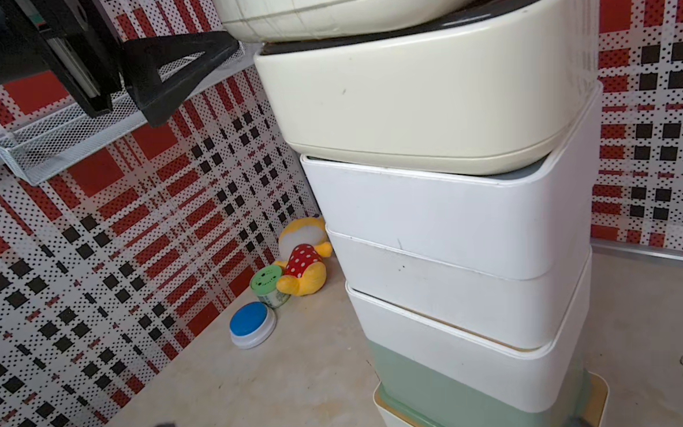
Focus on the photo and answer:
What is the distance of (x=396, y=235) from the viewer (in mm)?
255

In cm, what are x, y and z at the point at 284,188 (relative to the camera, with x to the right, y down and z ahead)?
(-13.7, -5.6, 98.5)

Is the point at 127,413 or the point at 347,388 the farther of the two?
the point at 127,413

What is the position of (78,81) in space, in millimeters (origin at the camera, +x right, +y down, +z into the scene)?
(-149, -70, 231)

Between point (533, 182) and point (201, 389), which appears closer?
point (533, 182)

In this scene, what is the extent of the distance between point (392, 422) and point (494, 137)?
0.356 metres

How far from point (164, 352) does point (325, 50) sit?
2.549 ft

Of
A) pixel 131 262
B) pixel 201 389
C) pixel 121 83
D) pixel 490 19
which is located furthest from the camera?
pixel 131 262

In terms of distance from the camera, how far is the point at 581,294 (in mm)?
275

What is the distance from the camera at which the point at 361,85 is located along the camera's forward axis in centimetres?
19.8

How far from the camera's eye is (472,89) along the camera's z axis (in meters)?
0.165

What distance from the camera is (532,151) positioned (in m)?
0.174

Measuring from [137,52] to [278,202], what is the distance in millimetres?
697

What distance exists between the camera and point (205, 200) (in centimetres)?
83.4

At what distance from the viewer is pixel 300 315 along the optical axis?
0.730 m

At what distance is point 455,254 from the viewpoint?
22.8cm

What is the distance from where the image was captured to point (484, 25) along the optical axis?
15.1 centimetres

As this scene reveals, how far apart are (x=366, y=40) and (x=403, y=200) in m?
0.086

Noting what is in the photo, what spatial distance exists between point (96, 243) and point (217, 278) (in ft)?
0.834

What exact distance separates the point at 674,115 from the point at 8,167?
0.935 meters

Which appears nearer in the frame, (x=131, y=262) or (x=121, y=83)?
(x=121, y=83)

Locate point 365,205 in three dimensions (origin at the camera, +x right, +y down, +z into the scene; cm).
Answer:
(1.7, -0.5, 25.9)

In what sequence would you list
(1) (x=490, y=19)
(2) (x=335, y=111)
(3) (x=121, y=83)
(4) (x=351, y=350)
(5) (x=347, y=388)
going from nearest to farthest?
(1) (x=490, y=19) → (2) (x=335, y=111) → (3) (x=121, y=83) → (5) (x=347, y=388) → (4) (x=351, y=350)
